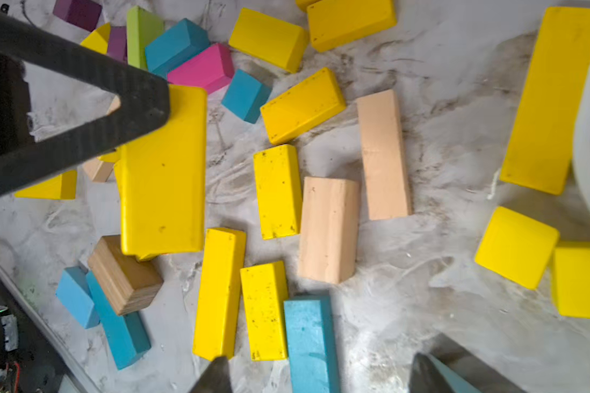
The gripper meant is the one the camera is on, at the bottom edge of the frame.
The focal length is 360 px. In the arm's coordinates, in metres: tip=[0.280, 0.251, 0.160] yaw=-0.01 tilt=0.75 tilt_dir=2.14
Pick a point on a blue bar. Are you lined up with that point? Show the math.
Blue bar: at (313, 380)
Going straight down, the gripper lands at: (428, 291)
Error right in the image ≈ -0.071 m
Error up in the image ≈ -0.056 m
Image right, in the arm's axes = (cos(yaw), sin(yaw)) = (cos(-0.01), sin(-0.01)) = (1.000, -0.010)
Image up, in the arm's axes = (-sin(yaw), cos(yaw)) = (0.010, 1.000)
Move = error right × image right + error up × image up = -0.071 × (1.000, -0.010) + (-0.056) × (0.010, 1.000) = (-0.072, -0.055) m
Target = tip + move = (0.280, 0.251) + (-0.072, -0.055) = (0.208, 0.196) m
Length of the move = √((-0.072)² + (-0.055)²) = 0.091 m
Lined up (within 0.02 m)? 0.091 ≥ 0.02, so no
